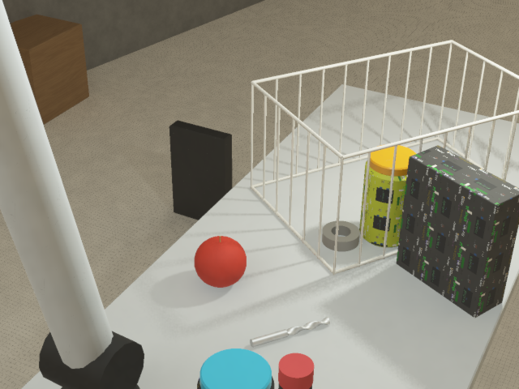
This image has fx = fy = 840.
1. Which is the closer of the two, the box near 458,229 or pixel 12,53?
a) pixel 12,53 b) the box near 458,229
a
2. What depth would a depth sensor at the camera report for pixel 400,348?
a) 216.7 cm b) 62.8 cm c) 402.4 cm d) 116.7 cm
d
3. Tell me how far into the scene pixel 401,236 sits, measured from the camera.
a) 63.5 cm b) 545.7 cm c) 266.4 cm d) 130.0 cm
d
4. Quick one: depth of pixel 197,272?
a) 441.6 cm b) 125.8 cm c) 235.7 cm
b
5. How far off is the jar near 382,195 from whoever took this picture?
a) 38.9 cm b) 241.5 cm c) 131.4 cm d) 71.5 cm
c
